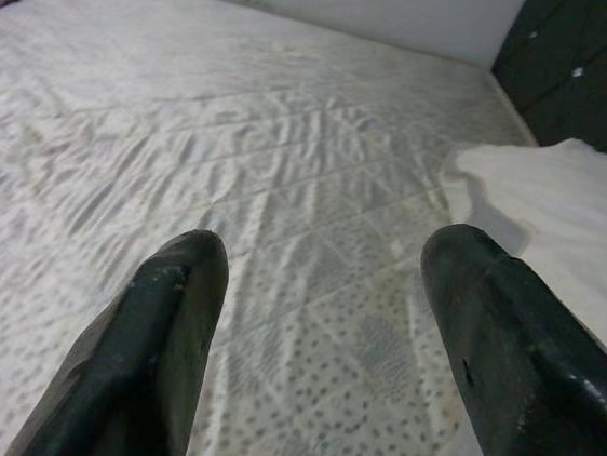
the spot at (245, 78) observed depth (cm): 92.6
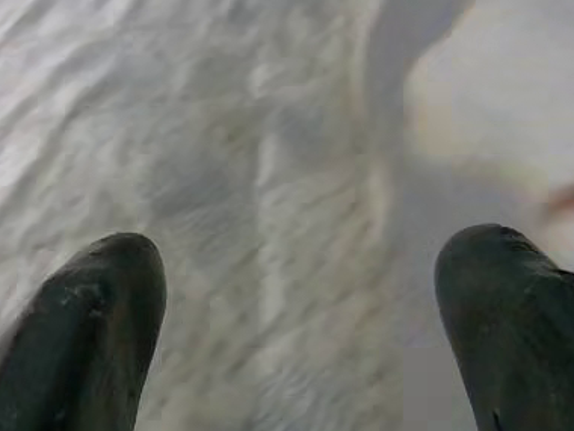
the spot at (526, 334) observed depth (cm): 7.3
